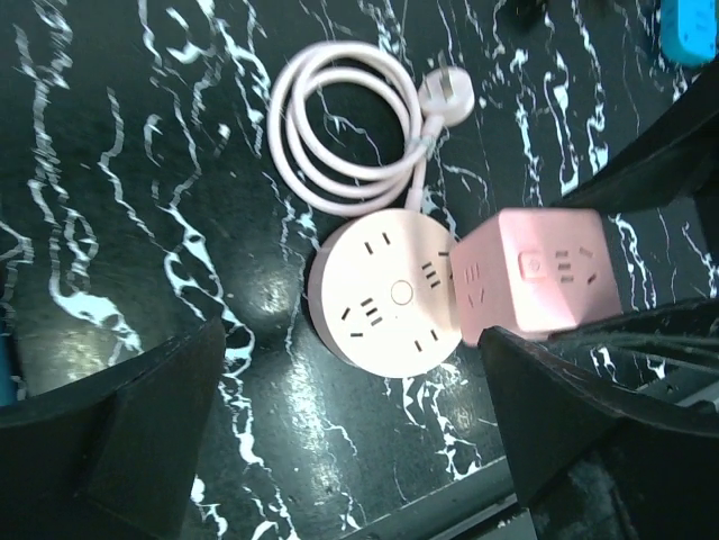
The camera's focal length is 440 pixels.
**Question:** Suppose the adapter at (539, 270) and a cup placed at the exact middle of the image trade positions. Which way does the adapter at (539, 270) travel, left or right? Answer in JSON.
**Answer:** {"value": "left"}

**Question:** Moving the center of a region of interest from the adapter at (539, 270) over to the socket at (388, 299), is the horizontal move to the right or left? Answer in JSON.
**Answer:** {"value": "left"}

